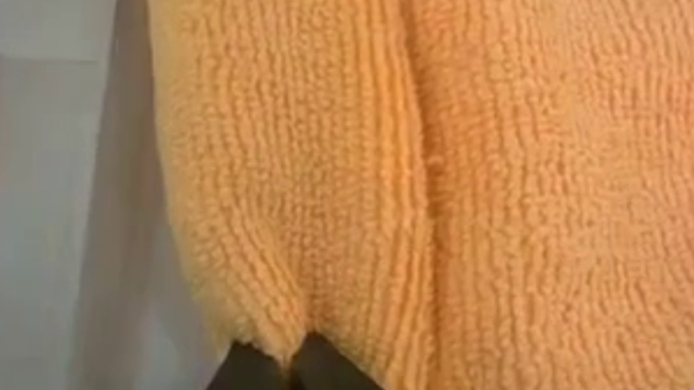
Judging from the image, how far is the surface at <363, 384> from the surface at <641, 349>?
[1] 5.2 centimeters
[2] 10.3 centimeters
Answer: [1] 5.2 centimeters
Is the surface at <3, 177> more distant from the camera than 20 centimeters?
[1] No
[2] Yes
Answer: [1] No
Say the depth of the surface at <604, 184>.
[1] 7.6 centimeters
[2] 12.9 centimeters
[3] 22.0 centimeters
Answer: [2] 12.9 centimeters
